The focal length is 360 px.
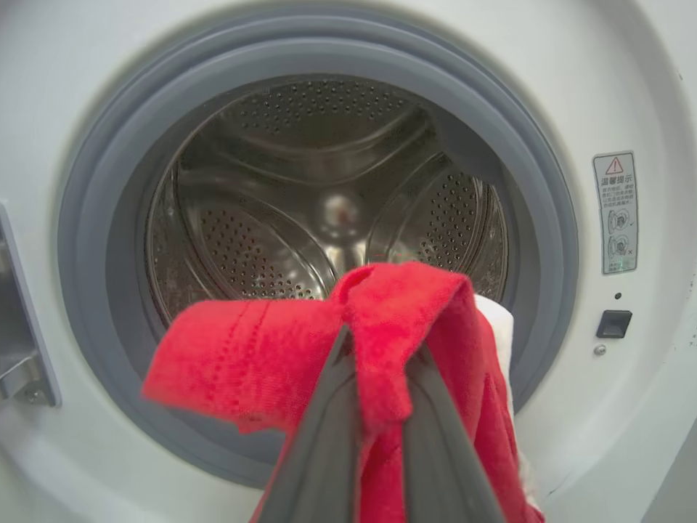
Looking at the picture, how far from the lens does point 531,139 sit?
0.596 feet

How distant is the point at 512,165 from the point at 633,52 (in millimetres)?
82

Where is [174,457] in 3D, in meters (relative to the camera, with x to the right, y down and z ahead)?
(-0.123, 0.139, 0.259)

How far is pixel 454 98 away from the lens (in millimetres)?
174

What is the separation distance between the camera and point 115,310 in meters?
0.23

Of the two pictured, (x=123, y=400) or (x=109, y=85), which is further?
(x=123, y=400)

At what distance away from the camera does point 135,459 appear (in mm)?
255

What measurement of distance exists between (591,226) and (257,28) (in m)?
0.21

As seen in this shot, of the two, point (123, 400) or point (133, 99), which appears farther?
point (123, 400)

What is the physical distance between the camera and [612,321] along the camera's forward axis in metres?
0.23

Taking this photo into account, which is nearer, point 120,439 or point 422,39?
point 422,39

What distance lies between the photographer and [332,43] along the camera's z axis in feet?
0.53

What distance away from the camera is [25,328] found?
215 mm

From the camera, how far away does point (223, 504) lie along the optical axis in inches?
10.87

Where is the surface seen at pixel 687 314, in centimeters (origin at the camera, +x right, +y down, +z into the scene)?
(22.5, 3.6, 21.0)

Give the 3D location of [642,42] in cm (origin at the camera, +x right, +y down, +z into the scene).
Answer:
(14.9, -11.2, 15.9)

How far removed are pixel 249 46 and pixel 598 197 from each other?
8.19 inches

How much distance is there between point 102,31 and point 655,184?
30.1 centimetres

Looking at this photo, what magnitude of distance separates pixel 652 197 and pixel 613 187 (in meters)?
0.03

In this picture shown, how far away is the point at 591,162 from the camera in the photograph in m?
0.19

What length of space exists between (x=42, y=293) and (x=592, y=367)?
358 mm
